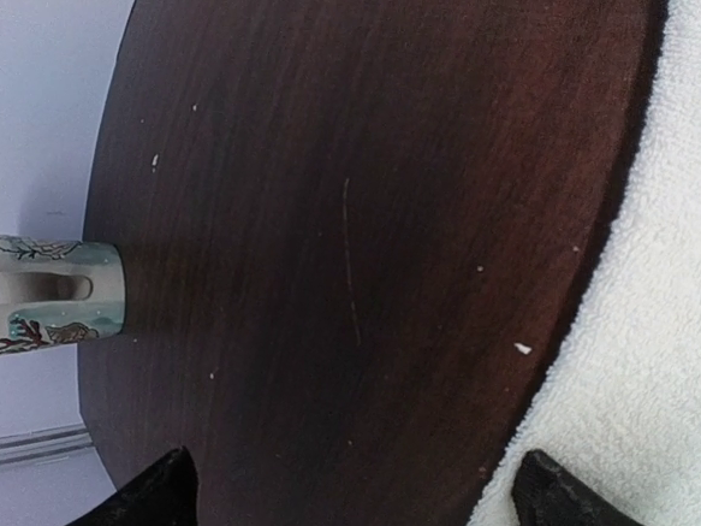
Query: How far away does point 238,296 sit from the point where this was shot? Reply in plain English.
Result: The scene depth at point 238,296 is 17.3 cm.
Query: Estimate depth: point 130,116. Reply in plain English.
Result: In camera coordinates, point 130,116 has a depth of 27.4 cm.
Query: Which is further into the scene, point 497,241 or point 233,501? Reply in plain English.
Result: Comparing point 497,241 with point 233,501, the object at greater depth is point 233,501.
Query: Which sits closer to the camera, point 571,335 or point 694,152, in this frame? Reply in plain English.
Result: In the comparison between point 571,335 and point 694,152, the closer to the camera is point 694,152.
